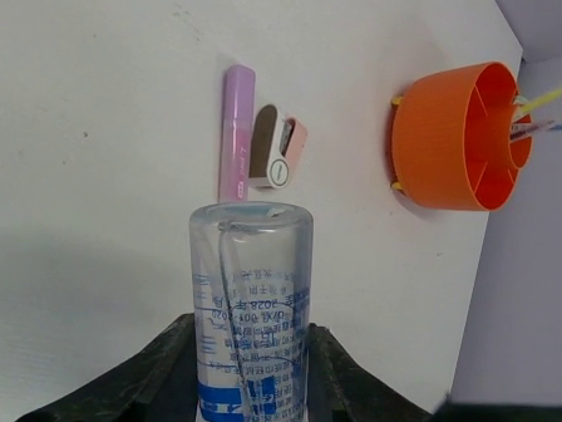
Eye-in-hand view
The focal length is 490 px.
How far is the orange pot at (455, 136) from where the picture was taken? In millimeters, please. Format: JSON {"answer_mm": 455}
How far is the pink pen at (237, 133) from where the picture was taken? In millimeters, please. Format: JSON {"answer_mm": 366}
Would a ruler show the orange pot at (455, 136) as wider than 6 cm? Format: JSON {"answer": true}
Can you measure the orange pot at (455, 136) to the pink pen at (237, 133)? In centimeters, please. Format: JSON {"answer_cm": 21.6}
